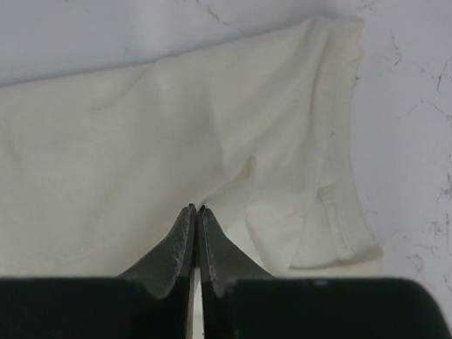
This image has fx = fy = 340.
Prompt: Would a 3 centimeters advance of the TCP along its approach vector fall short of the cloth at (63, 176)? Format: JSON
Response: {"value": true}

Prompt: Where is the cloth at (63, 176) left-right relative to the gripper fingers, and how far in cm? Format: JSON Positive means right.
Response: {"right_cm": -7.7}

